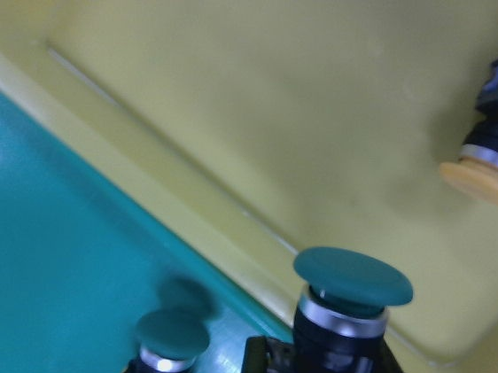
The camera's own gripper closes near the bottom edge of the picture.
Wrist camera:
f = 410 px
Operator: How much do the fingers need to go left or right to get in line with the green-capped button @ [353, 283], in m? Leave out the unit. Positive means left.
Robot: -0.010
